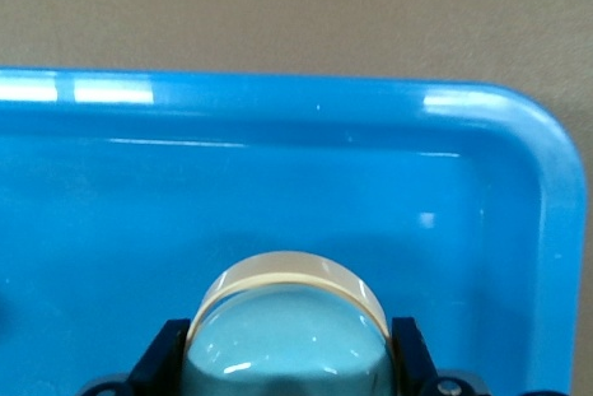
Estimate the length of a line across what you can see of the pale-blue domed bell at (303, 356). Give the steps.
Actual size ~ 5.3 cm
Endpoints: (183, 356), (392, 356)
Size in the image = 392 - 183 = 209 px
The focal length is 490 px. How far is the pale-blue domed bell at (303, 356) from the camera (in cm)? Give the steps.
Depth = focal length * actual size / size in the image = 490 * 5.3 / 209 = 12.4 cm
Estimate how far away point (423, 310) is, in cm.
18.6
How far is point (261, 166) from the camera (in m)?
0.186
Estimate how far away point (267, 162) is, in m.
0.185
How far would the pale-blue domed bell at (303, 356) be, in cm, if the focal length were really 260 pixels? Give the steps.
Depth = focal length * actual size / size in the image = 260 * 5.3 / 209 = 6.6 cm
